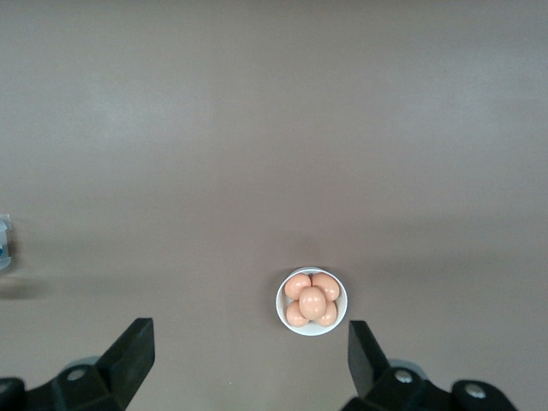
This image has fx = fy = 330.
measured depth of point column 447, row 354:
610mm.
range point column 216, row 214 to point column 414, row 305:
390mm.
depth to point column 414, row 305:
594mm.
point column 38, row 28 camera range:
527mm.
measured depth of point column 203, row 286:
595mm.
point column 482, row 316 distance to camera:
596mm.
distance point column 38, row 28 to point column 531, row 116:
811mm.
